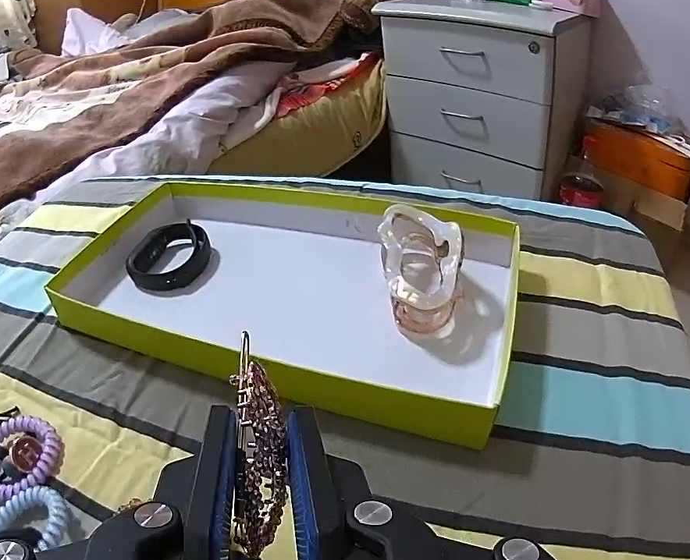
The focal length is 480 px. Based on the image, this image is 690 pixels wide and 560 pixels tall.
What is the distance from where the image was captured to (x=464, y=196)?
15.39 inches

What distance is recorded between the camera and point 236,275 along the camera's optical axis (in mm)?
318

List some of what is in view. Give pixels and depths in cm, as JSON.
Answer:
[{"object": "rhinestone hair clip", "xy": [260, 448], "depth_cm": 11.3}]

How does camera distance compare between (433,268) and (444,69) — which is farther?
(444,69)

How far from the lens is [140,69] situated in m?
1.091

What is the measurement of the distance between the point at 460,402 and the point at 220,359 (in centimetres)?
11.8

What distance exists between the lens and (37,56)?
1.607 metres

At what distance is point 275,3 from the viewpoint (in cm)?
107.3

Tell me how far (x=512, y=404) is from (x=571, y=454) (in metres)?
0.042

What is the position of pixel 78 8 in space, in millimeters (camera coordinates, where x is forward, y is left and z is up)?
(1657, 1121, 1251)

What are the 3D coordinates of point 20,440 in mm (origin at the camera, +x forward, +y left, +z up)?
(198, 166, -84)

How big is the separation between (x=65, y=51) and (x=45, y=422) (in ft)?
6.997

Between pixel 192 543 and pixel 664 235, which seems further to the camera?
pixel 664 235

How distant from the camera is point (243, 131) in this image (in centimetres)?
85.9

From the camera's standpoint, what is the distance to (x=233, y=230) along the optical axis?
363 millimetres

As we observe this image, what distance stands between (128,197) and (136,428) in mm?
282

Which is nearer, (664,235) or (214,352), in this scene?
(214,352)

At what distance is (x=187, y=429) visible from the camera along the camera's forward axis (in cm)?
22.4
